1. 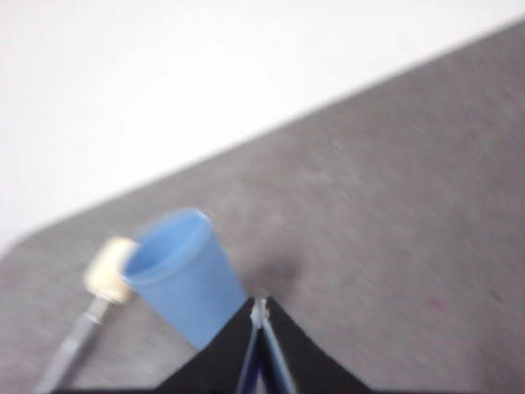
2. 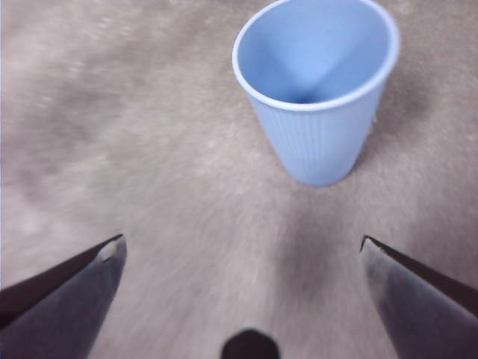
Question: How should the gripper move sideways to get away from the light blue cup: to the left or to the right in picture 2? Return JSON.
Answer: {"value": "left"}

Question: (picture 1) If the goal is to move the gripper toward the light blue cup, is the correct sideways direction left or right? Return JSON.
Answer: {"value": "left"}

